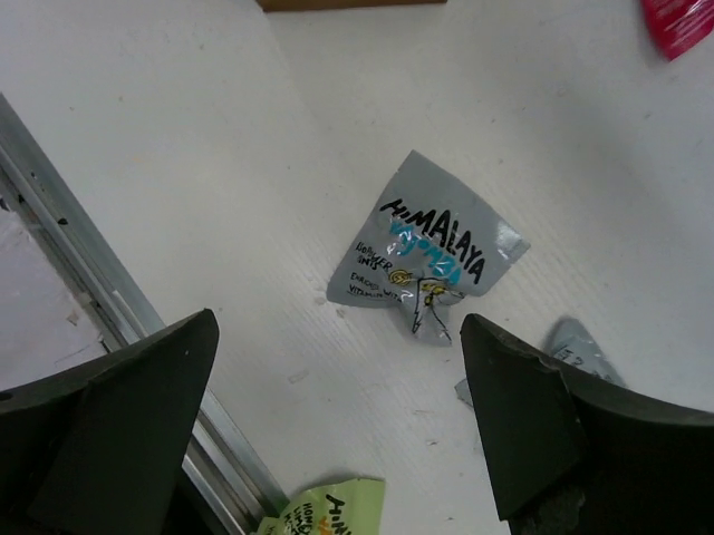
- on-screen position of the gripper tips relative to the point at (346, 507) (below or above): above
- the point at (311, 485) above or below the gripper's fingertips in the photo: below
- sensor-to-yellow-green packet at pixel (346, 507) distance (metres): 0.275
